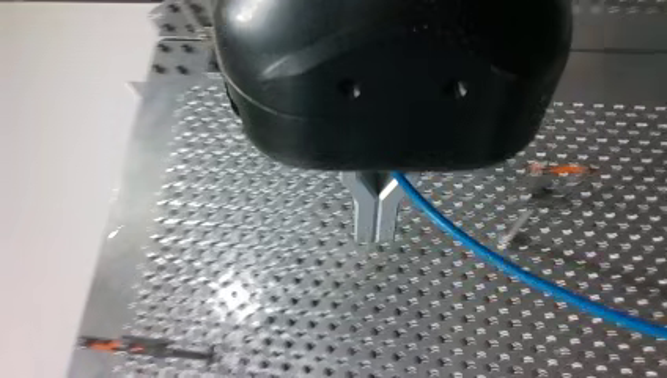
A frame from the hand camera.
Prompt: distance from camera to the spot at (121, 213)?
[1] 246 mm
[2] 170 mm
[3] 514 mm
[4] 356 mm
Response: 3

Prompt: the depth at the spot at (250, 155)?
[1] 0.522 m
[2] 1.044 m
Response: 1

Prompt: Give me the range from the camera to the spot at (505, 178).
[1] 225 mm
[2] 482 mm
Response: 2

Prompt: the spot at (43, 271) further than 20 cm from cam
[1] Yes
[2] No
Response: 1

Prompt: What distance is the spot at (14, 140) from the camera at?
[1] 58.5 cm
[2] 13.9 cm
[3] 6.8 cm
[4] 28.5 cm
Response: 1

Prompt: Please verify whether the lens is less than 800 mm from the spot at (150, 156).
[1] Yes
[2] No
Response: 1

